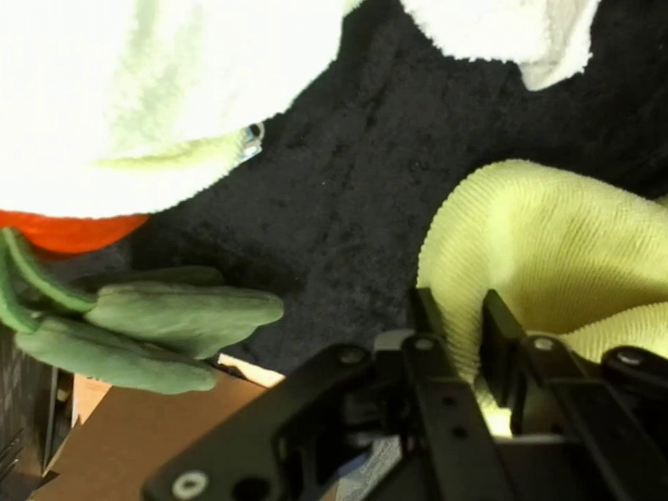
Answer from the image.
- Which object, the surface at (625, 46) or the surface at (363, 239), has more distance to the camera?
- the surface at (363, 239)
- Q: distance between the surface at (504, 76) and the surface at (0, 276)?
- 0.195 m
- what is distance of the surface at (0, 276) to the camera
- 0.184 m
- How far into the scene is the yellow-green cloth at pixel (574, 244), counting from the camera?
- 0.163 m
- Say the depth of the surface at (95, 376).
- 0.212 m
